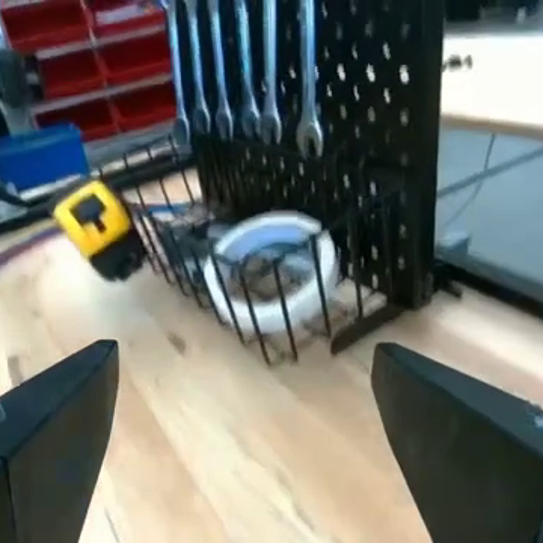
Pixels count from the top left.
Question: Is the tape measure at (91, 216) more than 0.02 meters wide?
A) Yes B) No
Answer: A) Yes

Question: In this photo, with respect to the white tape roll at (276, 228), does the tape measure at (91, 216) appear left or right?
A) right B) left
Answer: B) left

